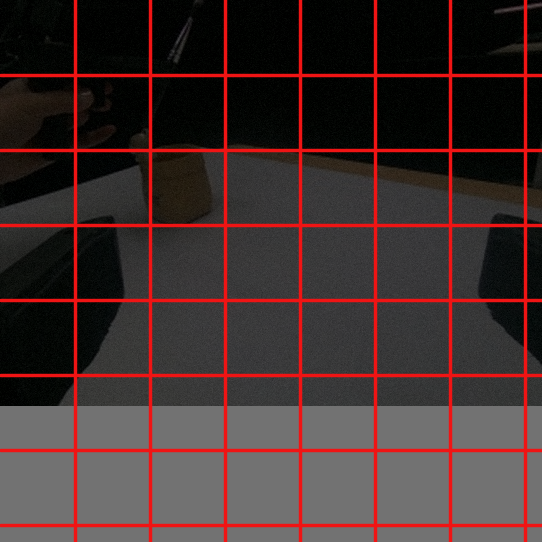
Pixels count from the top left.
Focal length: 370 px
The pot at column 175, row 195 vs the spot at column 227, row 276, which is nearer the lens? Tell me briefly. The spot at column 227, row 276 is closer to the camera.
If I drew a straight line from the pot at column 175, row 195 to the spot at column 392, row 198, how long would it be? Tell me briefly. I'd say 245 millimetres.
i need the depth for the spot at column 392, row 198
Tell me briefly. 424 millimetres or so.
